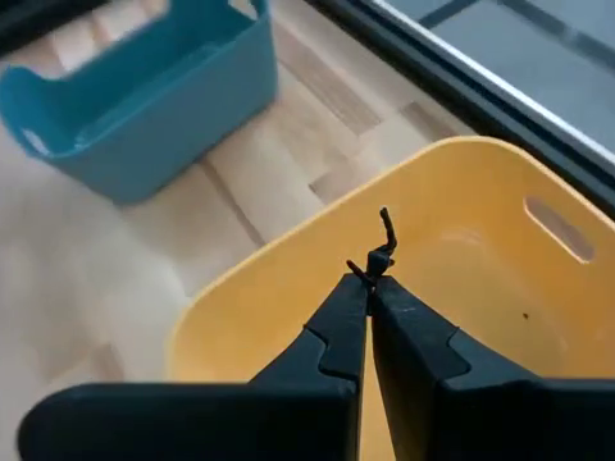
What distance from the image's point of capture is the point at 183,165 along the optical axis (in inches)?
10.14

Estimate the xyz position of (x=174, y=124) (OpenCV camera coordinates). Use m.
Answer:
(-0.071, -0.057, 0.229)

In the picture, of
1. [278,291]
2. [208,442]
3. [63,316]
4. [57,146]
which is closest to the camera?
[208,442]

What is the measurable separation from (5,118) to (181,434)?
10.09 inches

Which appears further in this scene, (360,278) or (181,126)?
(181,126)

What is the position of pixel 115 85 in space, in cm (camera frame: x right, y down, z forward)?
(-13.0, -9.9, 29.0)

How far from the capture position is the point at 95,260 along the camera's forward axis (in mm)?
246

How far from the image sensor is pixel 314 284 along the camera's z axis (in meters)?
0.184

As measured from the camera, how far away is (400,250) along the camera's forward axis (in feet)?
0.650

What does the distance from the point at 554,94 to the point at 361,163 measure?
3.888 ft

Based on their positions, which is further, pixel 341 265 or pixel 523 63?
pixel 523 63

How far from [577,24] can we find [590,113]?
0.375 meters

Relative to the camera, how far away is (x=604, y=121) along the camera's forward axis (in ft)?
3.513

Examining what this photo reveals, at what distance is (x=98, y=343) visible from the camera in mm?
220

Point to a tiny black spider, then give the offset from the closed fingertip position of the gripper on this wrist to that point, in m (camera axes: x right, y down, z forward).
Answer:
[378, 261], offset (0.001, -0.009, 0.002)

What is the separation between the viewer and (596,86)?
1127mm

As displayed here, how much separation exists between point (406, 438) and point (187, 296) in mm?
168

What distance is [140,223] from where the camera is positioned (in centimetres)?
25.2
